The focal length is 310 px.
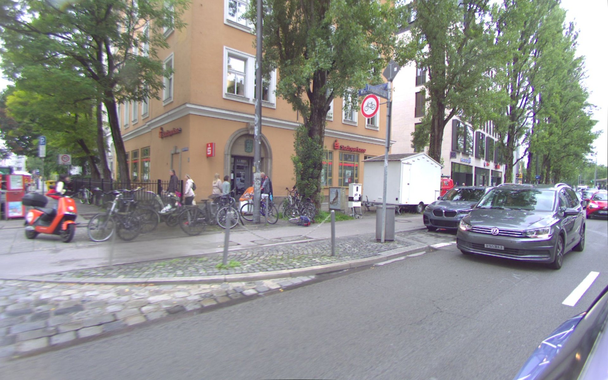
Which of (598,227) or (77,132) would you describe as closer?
(598,227)

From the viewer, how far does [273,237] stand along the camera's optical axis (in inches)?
326

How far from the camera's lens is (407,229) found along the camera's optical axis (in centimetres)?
1074

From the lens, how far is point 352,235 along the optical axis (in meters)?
9.10

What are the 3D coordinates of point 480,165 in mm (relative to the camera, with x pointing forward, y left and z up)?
(41562, -23908, 2703)

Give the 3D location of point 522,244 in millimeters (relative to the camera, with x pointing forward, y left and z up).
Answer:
(5826, -4122, -1035)

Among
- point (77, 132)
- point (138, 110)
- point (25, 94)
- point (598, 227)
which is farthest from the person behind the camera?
point (138, 110)

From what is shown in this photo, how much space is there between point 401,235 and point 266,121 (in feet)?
37.5

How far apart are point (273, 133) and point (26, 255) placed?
45.7 feet

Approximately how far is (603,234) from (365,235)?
823 cm

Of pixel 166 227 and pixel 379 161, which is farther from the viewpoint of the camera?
pixel 379 161

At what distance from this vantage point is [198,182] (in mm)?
15675

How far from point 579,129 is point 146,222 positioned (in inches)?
2069

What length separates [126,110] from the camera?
89.9 feet

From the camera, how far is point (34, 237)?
7582mm

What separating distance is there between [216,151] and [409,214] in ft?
33.4

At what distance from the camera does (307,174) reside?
12292mm

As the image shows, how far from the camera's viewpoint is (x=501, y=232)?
6.17m

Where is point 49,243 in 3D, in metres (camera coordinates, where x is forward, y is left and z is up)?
(6.99, 5.56, -1.21)

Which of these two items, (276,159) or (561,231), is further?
(276,159)

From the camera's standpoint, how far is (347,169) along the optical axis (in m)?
24.2

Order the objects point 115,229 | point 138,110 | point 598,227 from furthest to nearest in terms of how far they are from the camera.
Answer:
point 138,110 → point 598,227 → point 115,229

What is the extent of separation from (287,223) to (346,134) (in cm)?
1336
